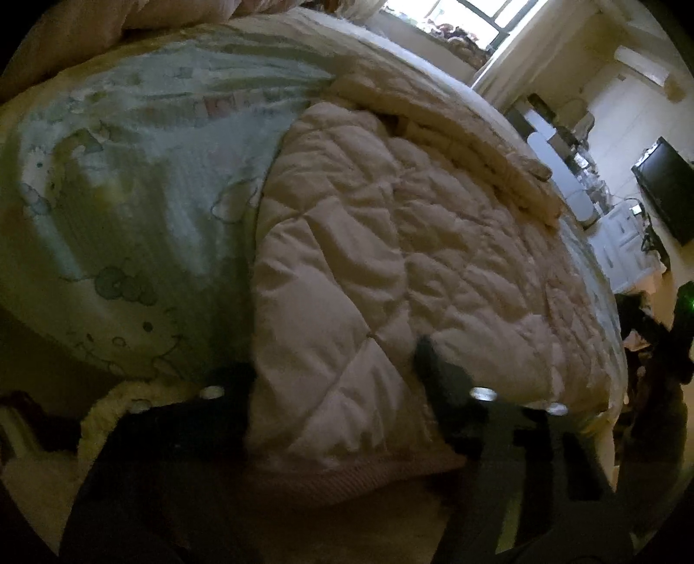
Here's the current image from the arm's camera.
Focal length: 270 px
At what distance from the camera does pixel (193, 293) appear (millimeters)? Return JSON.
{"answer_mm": 121}
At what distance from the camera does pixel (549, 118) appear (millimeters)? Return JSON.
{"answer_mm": 1873}
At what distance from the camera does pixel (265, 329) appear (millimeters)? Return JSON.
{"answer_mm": 87}
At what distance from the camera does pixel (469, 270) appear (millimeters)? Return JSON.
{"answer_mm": 164}
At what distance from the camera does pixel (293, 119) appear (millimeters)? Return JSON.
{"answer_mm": 245}
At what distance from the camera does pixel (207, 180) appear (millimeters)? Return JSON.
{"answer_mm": 153}
